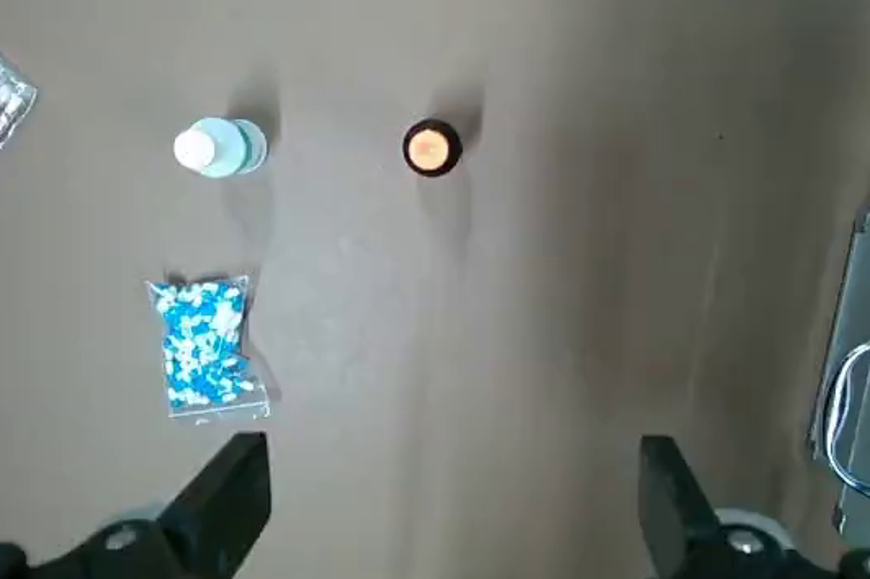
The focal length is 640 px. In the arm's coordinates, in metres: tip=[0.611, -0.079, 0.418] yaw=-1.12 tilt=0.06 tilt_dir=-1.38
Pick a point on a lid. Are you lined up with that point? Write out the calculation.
Lid: pixel (192, 148)
Where the gripper would land: (465, 230)
Offset right in the image ≈ -0.195 m
Offset up in the image ≈ 0.075 m
Image right, in the arm's axes = (cos(yaw), sin(yaw)) = (cos(-1.12), sin(-1.12)) = (0.436, -0.900)
Image up, in the arm's axes = (-sin(yaw), cos(yaw)) = (0.900, 0.436)
Move = offset right × image right + offset up × image up = -0.195 × (0.436, -0.900) + 0.075 × (0.900, 0.436) = (-0.018, 0.208) m
New position = tip + move = (0.611, -0.079) + (-0.018, 0.208) = (0.593, 0.129) m
Length of the move = √((-0.018)² + 0.208²) = 0.209 m
Lined up (within 0.02 m)? 0.209 ≥ 0.02, so no
